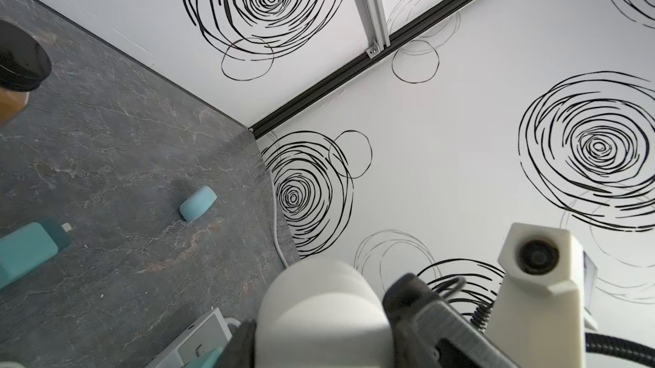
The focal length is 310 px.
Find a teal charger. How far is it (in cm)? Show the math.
Position in the image: (8, 258)
Edges: (1, 237), (23, 275)
Apparent size = √((23 - 1)² + (275 - 237)²) = 44 px
True size ≈ 2.7 cm
Depth = focal length · true size / apparent size = 310 · 2.7 / 44 = 19.0 cm
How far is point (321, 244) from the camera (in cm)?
76.8
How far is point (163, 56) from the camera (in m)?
0.565
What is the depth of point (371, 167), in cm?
77.5
